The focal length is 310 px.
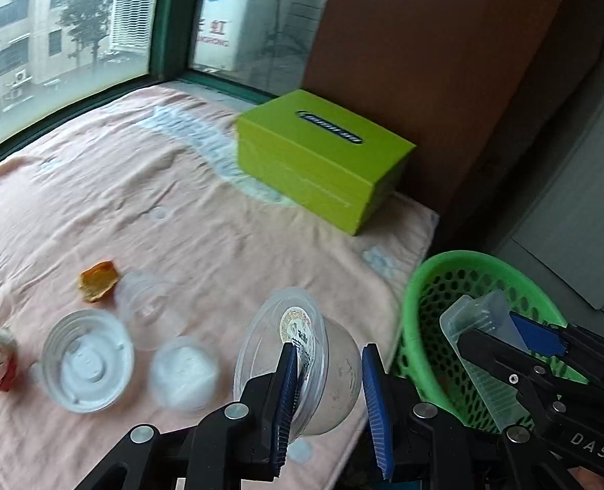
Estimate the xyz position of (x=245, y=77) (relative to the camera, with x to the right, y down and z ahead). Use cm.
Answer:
(-20.1, -57.3, 95.2)

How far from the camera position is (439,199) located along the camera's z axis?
1.529ft

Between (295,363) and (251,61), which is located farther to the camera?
(251,61)

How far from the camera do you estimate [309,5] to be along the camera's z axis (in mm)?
914

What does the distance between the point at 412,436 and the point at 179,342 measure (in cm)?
23.7

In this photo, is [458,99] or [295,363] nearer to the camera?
[295,363]

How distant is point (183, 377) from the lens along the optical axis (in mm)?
233

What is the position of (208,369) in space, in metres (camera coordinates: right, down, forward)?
(-0.079, 0.101, 0.237)

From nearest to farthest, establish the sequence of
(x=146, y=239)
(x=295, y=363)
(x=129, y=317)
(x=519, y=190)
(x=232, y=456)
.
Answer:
(x=232, y=456) → (x=295, y=363) → (x=129, y=317) → (x=146, y=239) → (x=519, y=190)

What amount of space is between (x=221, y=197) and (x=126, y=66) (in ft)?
1.834

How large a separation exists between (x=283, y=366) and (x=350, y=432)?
0.178m

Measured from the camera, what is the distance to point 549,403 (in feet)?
0.289

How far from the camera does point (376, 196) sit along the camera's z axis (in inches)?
14.50

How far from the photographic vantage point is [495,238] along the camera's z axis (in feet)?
2.289

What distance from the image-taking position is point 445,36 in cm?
32.2

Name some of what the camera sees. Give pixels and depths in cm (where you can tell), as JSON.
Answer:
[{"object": "clear lid", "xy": [88, 361]}, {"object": "clear round cup", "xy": [295, 323]}, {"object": "pink blanket", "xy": [175, 213], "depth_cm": 36.5}, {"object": "basket", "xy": [432, 336], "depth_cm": 44.3}, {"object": "tray", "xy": [475, 320], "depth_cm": 16.2}, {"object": "orange peel", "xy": [99, 280], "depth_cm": 26.3}]

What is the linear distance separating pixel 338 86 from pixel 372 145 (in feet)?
0.451

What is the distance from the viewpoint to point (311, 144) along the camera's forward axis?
0.362 meters
